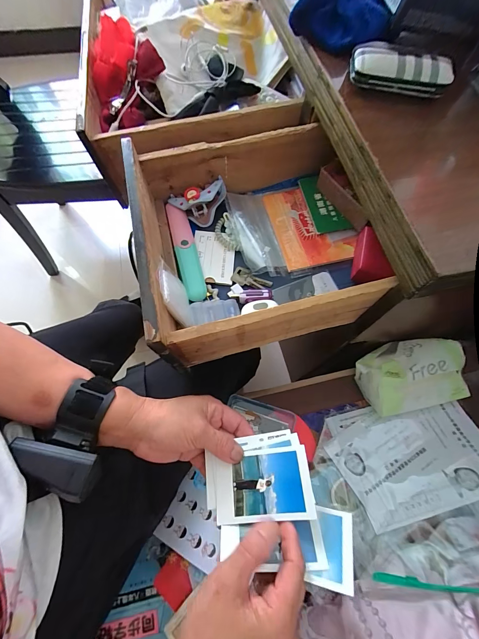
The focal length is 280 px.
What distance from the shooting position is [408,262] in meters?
0.259

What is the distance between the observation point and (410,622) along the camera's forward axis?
0.276 m

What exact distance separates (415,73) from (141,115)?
0.380 m

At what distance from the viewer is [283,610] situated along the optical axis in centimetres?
18.9

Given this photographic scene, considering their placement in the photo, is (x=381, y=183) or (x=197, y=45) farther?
(x=197, y=45)

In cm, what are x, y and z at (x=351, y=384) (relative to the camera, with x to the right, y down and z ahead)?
(18.4, 10.6, 45.8)

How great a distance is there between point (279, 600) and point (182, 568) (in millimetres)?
208

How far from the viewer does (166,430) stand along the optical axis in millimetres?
245

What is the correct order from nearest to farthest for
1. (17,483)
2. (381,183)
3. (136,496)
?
(17,483) → (381,183) → (136,496)

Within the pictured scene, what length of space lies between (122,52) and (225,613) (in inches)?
27.15

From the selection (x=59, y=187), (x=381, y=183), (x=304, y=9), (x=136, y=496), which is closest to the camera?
(x=381, y=183)

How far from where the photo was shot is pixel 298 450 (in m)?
0.254

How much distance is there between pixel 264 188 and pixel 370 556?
518 mm

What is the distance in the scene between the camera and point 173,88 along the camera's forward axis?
17.17 inches

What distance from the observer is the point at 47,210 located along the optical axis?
1.181 metres

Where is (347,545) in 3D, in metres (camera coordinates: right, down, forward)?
(0.090, 0.188, 0.232)

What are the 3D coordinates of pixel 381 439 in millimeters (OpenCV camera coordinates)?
(210, 177, 413)

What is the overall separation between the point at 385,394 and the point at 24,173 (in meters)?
0.968

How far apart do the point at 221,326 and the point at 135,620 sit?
391 millimetres

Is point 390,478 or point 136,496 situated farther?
point 390,478

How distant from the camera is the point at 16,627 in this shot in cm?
19.5

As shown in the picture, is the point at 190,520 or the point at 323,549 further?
the point at 190,520

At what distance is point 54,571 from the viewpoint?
224 millimetres
